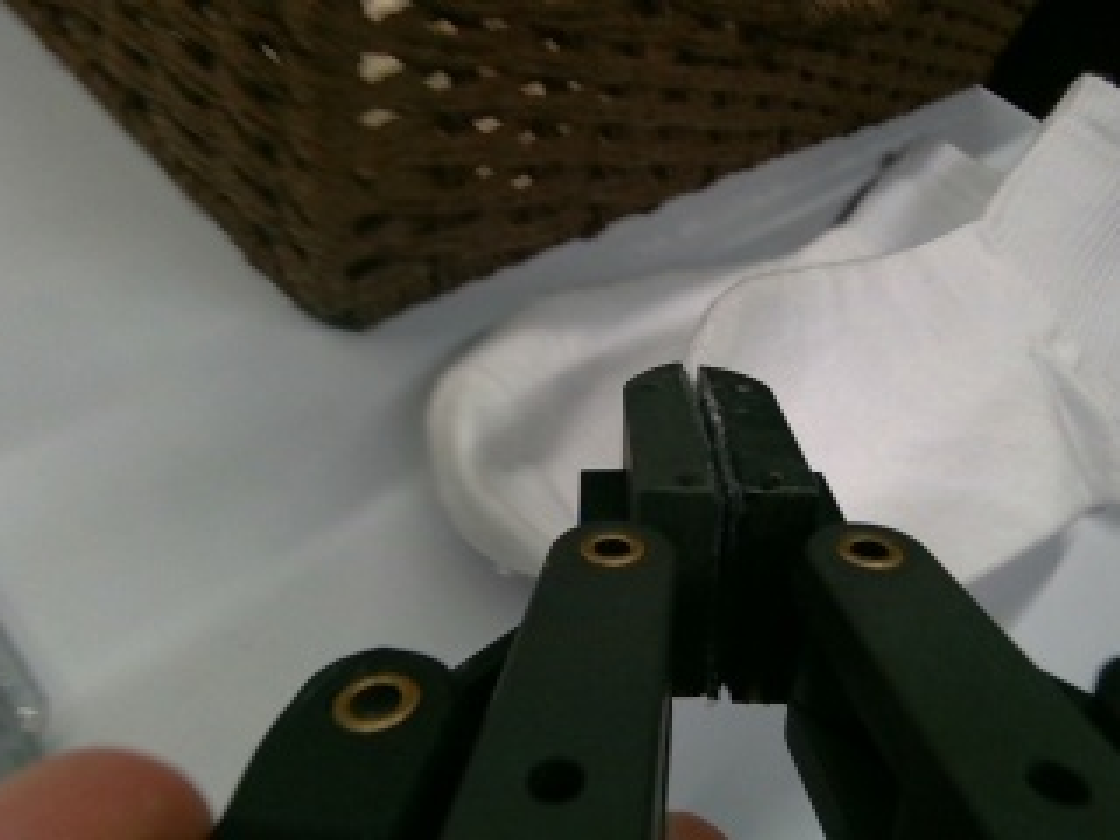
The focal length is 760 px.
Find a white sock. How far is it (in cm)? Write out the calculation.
Location: (957, 428)
Opposite edges: (936, 240), (1096, 507)
Span in the image = sqrt((1096 - 936)^2 + (507 - 240)^2) = 311 px
True span ≈ 8.6 cm
Depth = focal length * true span / span in the image = 760 * 8.6 / 311 = 21.0 cm
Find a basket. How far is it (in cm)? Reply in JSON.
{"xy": [407, 138], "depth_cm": 15.0}
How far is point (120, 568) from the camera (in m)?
0.129
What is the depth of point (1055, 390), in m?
0.214
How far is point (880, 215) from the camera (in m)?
0.269
